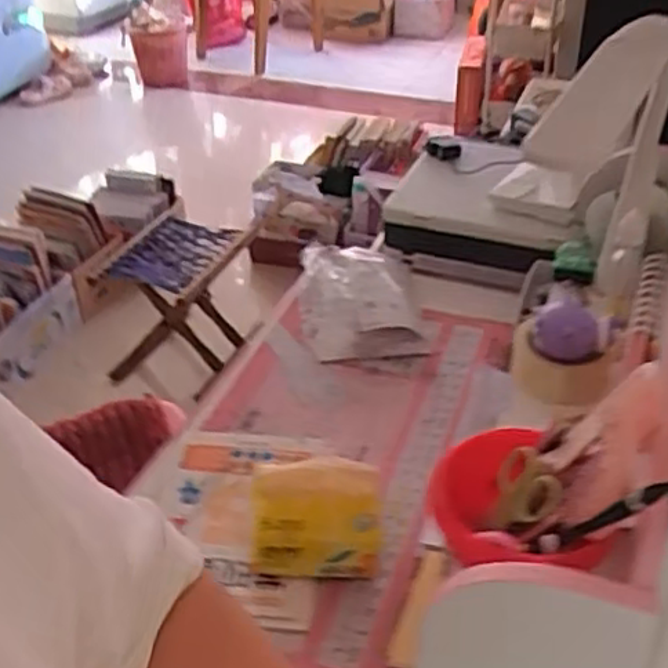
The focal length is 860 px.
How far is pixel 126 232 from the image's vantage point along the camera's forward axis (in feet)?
7.741

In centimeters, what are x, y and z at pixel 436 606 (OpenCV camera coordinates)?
(11.1, 29.3, 93.1)

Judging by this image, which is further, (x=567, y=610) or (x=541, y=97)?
(x=541, y=97)

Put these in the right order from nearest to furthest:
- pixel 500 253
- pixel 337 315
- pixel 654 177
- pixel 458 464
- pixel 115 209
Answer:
pixel 458 464 → pixel 654 177 → pixel 337 315 → pixel 500 253 → pixel 115 209

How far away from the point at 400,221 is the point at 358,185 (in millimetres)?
1090

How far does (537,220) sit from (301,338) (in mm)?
385

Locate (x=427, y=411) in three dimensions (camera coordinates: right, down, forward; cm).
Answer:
(11.7, 9.8, 107.7)

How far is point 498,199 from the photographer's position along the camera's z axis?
127.0 centimetres

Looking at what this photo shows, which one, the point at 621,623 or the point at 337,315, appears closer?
the point at 621,623

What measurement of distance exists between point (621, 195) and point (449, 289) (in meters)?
0.336

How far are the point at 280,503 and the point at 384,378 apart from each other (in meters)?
0.338

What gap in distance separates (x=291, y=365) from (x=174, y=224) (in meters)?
1.086

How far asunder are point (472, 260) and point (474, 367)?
0.934ft

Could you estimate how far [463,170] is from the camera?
138.6 centimetres

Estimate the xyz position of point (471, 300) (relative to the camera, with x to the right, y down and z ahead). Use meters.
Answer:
(0.204, -0.050, 1.263)

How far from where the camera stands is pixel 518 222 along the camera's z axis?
4.112 ft

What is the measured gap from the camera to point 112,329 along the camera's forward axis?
212.0 centimetres

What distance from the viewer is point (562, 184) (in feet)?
3.940

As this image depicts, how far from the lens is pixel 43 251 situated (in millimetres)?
2156

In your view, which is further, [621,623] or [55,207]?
[55,207]

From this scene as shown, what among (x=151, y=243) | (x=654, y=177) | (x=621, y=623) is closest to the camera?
(x=621, y=623)

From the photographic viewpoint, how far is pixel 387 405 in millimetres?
1106

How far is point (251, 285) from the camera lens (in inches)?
112.16
